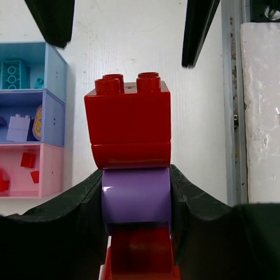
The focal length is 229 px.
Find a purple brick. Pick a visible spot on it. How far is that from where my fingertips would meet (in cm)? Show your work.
Where the fingertips would meet: pixel (139, 168), depth ≈ 14.9 cm
Purple brick: pixel (135, 201), depth ≈ 10.1 cm
Ahead = object depth − fingertip depth = 10.1 − 14.9 = -4.8 cm
Right of the fingertips ≈ 0.0 cm
Down from the fingertips ≈ 1.0 cm
Total distance = √(ahead² + right² + down²) = √((-4.8)² + 0.0² + 1.0²) = 4.9 cm
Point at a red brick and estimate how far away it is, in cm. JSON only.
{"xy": [129, 119], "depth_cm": 8.7}
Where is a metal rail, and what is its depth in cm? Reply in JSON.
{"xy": [234, 117], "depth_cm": 38.6}
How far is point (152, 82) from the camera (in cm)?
8.4
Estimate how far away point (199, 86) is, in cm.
38.7
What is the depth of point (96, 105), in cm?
8.4
